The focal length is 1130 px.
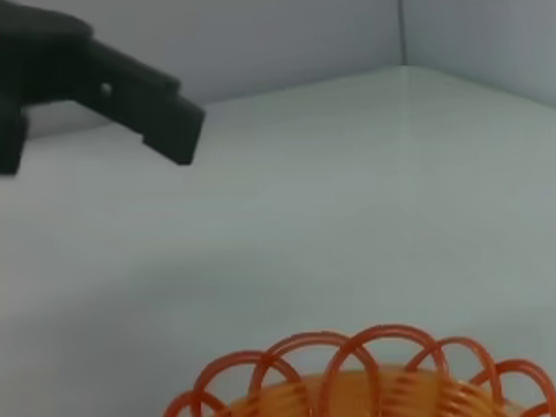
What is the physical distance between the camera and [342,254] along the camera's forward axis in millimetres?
589

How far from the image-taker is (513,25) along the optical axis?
836 mm

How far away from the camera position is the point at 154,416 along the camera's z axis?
451 millimetres

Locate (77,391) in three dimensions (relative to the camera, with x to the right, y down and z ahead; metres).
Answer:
(-0.083, 0.076, 0.482)

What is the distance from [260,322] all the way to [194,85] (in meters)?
0.44

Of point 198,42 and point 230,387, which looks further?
point 198,42

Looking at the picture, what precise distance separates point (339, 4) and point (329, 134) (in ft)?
0.63

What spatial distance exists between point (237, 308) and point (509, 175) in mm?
218

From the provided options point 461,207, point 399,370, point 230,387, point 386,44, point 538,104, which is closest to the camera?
point 399,370

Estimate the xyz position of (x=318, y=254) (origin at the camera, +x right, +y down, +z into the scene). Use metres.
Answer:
(0.021, 0.024, 0.593)

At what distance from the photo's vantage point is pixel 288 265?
58.4cm

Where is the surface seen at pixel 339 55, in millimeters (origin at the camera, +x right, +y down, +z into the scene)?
(52, -130, 976)

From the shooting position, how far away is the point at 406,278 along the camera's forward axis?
548 mm

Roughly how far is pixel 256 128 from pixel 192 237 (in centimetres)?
22.0

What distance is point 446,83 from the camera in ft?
2.99

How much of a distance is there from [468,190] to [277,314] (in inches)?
7.13

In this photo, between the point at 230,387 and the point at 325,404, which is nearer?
the point at 325,404

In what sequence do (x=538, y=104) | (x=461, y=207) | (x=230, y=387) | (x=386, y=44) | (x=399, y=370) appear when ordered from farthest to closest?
(x=386, y=44) → (x=538, y=104) → (x=461, y=207) → (x=230, y=387) → (x=399, y=370)

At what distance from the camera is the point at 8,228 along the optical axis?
697mm

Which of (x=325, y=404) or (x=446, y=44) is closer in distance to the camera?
(x=325, y=404)

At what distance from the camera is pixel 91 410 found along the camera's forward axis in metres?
0.46

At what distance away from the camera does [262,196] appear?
69.6 centimetres

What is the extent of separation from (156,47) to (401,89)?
0.19 metres
